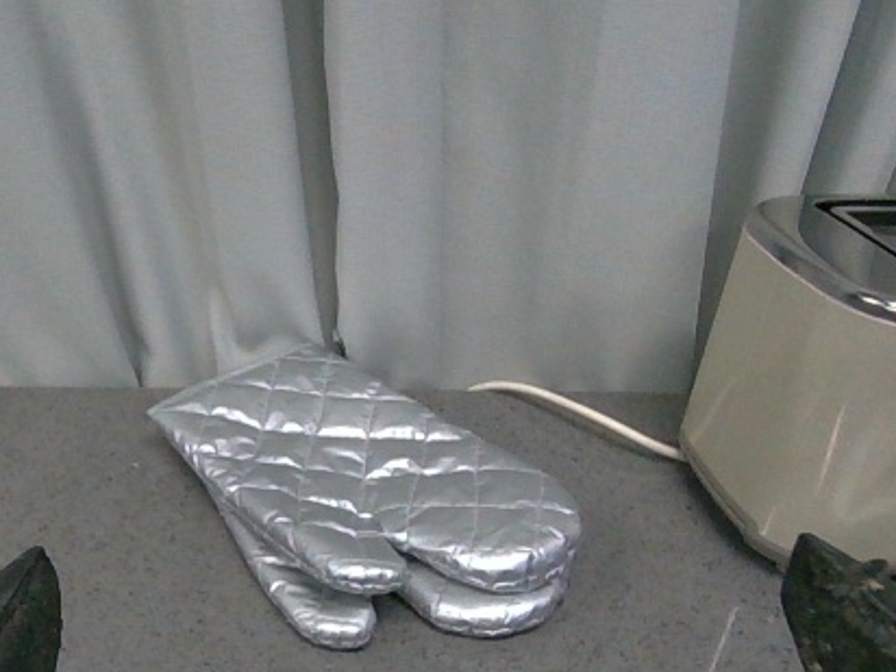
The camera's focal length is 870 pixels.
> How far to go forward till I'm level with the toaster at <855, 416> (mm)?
299 mm
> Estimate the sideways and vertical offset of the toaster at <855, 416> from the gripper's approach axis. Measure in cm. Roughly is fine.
26 cm right, 16 cm down
